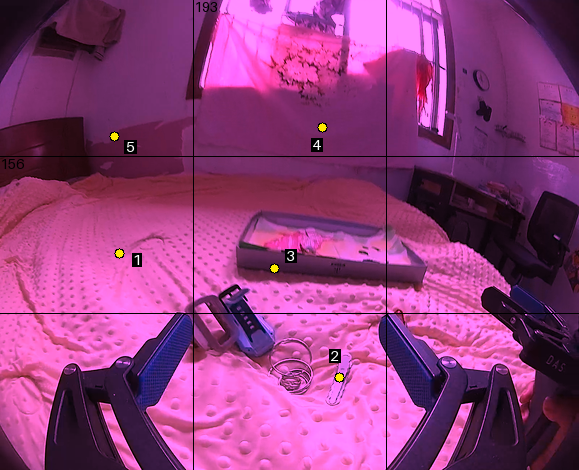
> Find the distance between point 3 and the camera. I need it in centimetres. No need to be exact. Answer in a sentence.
It's 36cm away.
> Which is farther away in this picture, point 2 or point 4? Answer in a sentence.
That would be point 4.
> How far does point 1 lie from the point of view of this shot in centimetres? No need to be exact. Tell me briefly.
34cm from the camera.
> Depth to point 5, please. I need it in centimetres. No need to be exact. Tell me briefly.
Roughly 102cm from the viewpoint.
